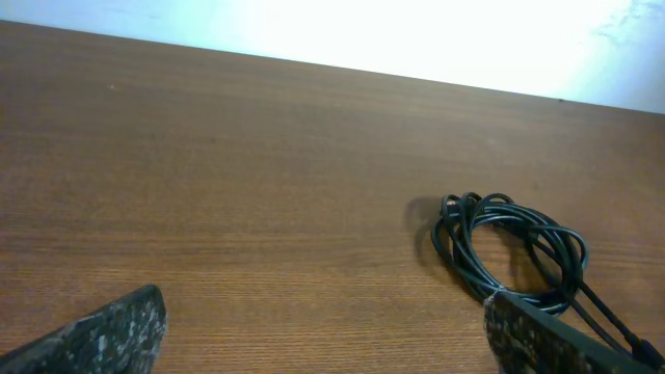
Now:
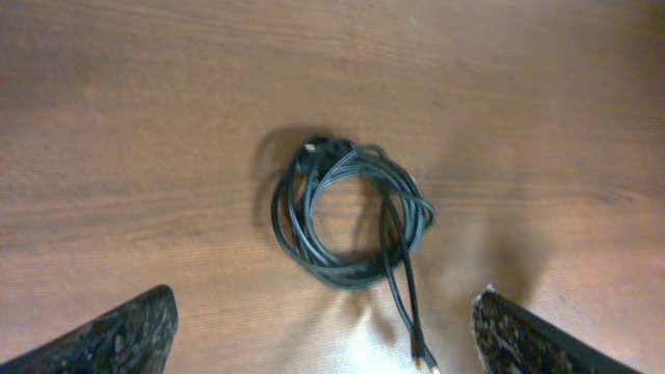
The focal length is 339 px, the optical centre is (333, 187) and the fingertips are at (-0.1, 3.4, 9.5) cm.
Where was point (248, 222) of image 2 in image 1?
[413, 260]
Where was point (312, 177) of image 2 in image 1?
[462, 218]
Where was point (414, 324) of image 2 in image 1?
[626, 339]
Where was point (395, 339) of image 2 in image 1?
out of view
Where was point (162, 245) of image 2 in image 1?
[347, 272]
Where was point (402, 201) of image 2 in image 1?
[545, 235]
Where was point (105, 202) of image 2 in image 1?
[300, 238]
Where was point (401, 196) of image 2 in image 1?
[543, 231]
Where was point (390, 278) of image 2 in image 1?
[573, 303]
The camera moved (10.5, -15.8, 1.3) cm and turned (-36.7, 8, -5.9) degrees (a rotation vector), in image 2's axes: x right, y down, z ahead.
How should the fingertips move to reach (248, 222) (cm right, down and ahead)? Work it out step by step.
Match in image 1: (413, 260)
Lens distortion: small
With the camera's turn undone = (413, 260) rotated by (36.7, -8, 5.9) degrees = (370, 39)
Disparity in y = 39 − 222 = -183 px
Pixels from centre = 39 − 187 = -148 px
Depth = (focal length × move down − pixels from centre × move ahead) ÷ disparity = (339 × (-15.8) − (-148) × 1.3) ÷ (-183) = (-5356.2 − (-192.4)) ÷ (-183) = -5163.8 ÷ (-183) = 28.2 cm
Right of the camera = (x − centre x) × depth ÷ focal length = (248 − 333) × 28.2 ÷ 339 = -7.1 cm
Down from the camera = (y − centre y) × depth ÷ focal length = (222 − 187) × 28.2 ÷ 339 = 2.9 cm
Offset = (right, down, depth) − fingertips = (-7.1, 2.9, 28.2) − (-0.1, 3.4, 9.5) = (-7.0, -0.5, 18.7) cm
Between the fingers? no
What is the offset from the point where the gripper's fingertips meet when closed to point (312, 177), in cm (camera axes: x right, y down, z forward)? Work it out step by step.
Match in image 1: (462, 218)
Lens distortion: small
With the camera's turn undone = (462, 218) rotated by (36.7, -8, 5.9) degrees = (432, -3)
Disparity in y = -3 − 177 = -180 px
Pixels from centre = -3 − 187 = -190 px
Depth = (focal length × move down − pixels from centre × move ahead) ÷ disparity = (339 × (-15.8) − (-190) × 1.3) ÷ (-180) = (-5356.2 − (-247)) ÷ (-180) = -5109.2 ÷ (-180) = 28.4 cm
Right of the camera = (x − centre x) × depth ÷ focal length = (312 − 333) × 28.4 ÷ 339 = -1.8 cm
Down from the camera = (y − centre y) × depth ÷ focal length = (177 − 187) × 28.4 ÷ 339 = -0.8 cm
Offset = (right, down, depth) − fingertips = (-1.8, -0.8, 28.4) − (-0.1, 3.4, 9.5) = (-1.7, -4.2, 18.9) cm
Between the fingers? no
